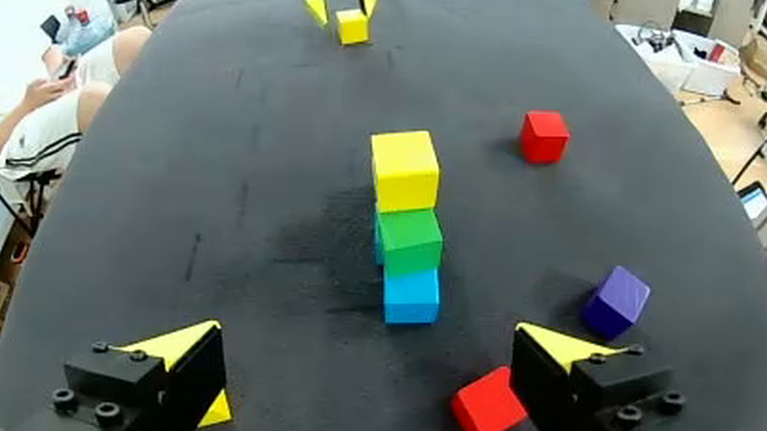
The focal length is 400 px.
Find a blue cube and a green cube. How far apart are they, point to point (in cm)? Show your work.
Blue cube: at (412, 297), depth ~ 21.0 cm
Green cube: at (412, 240), depth ~ 20.0 cm
Difference in the image plane ~ 3.3 cm
Depth difference = 21.0 - 20.0 = 1.0 cm
Distance = sqrt(difference in the image plane**2 + depth difference**2) = sqrt(3.3**2 + 1.0**2) = 3.4 cm
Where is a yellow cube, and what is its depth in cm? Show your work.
Pixel: (405, 164)
Edges: (402, 134), (409, 209)
Apparent size = sqrt((409 - 402)**2 + (209 - 134)**2) = 75 px
Real size ~ 3.9 cm
Depth = focal length * real size / apparent size = 400 * 3.9 / 75 = 20.8 cm
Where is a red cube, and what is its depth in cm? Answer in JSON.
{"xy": [488, 407], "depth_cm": 16.8}
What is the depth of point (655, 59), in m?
1.45
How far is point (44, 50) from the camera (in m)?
1.04
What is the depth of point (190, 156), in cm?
33.5
